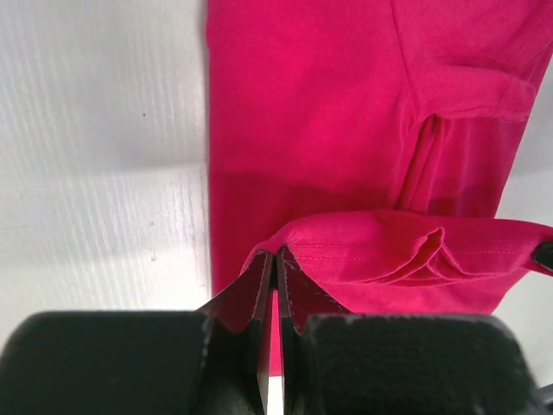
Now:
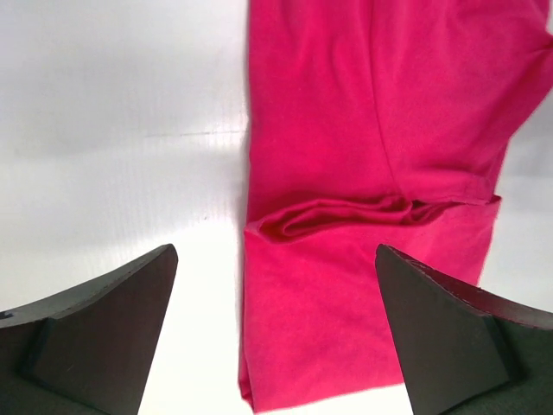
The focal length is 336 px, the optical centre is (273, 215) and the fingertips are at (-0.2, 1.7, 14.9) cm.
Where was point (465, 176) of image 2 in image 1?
[500, 79]
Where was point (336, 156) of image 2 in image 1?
[331, 46]
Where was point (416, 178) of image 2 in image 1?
[437, 79]
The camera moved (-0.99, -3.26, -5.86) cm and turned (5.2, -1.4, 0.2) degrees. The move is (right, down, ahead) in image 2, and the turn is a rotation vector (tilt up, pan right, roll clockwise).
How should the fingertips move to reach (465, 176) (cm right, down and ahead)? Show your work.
Same point in image 1: (500, 79)
Lens distortion: small
Corrected for the turn = (500, 79) rotated by (-5.2, 1.4, -0.2) degrees = (504, 111)
Shift in y = 111 - 176 = -65 px
Pixels from centre = 111 - 215 = -104 px
Depth = (focal length * move down - pixels from centre * move ahead) / shift = (336 * (-3.26) - (-104) * (-5.86)) / (-65) = (-1095.36 - 609.44) / (-65) = -1704.8 / (-65) = 26.2 cm
Right of the camera: about 15.2 cm
Down from the camera: about -3.1 cm
Offset = (right, down, depth) - fingertips = (15.2, -3.1, 26.2) - (-0.2, 1.7, 14.9) = (15.4, -4.8, 11.3) cm
Is that point where the fingertips would close? no
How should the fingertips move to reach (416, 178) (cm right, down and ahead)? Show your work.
Same point in image 1: (437, 79)
Lens distortion: small
Corrected for the turn = (437, 79) rotated by (-5.2, 1.4, -0.2) degrees = (441, 111)
Shift in y = 111 - 178 = -67 px
Pixels from centre = 111 - 215 = -104 px
Depth = (focal length * move down - pixels from centre * move ahead) / shift = (336 * (-3.26) - (-104) * (-5.86)) / (-67) = (-1095.36 - 609.44) / (-67) = -1704.8 / (-67) = 25.4 cm
Right of the camera = (x - centre x) * depth / focal length = (416 - 273) * 25.4 / 336 = 10.8 cm
Down from the camera = (y - centre y) * depth / focal length = (178 - 215) * 25.4 / 336 = -2.8 cm
Offset = (right, down, depth) - fingertips = (10.8, -2.8, 25.4) - (-0.2, 1.7, 14.9) = (11.0, -4.5, 10.5) cm
Is that point where the fingertips would close? no
